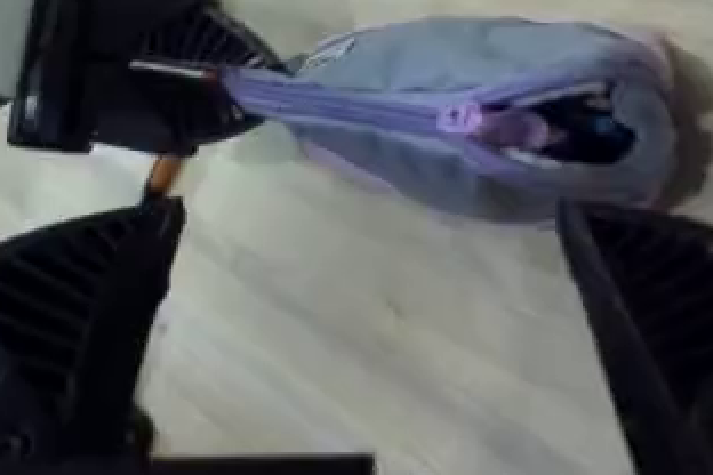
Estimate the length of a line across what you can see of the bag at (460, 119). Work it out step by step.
Actual size ≈ 16.4 cm
Opposite edges: (273, 119), (670, 119)
Size in pixels = 670 − 273 = 397 px
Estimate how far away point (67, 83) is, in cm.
40.9
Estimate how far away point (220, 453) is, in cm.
52.8
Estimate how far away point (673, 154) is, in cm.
32.2
